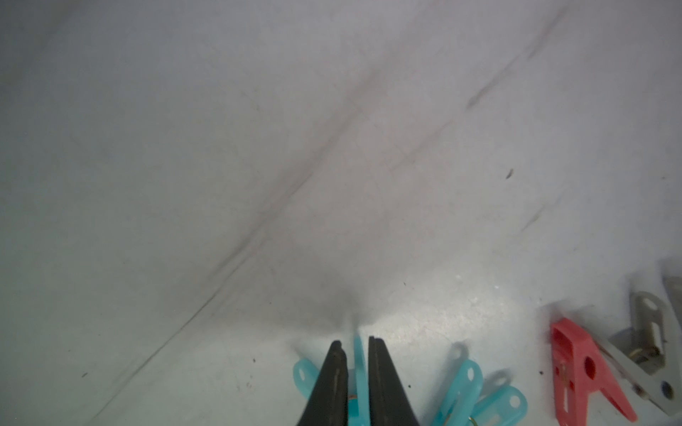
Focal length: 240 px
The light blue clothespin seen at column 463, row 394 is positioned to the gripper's right.
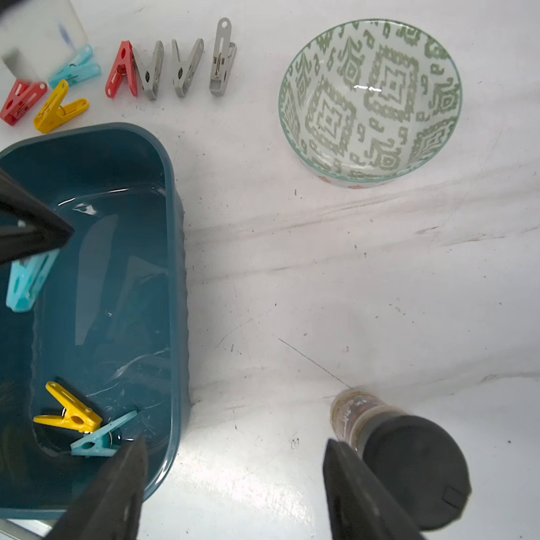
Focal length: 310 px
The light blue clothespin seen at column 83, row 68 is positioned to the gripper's left.
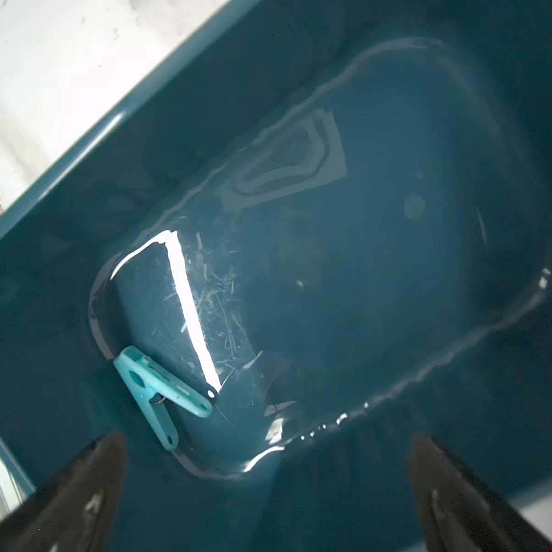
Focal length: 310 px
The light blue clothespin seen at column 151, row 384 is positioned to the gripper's left.
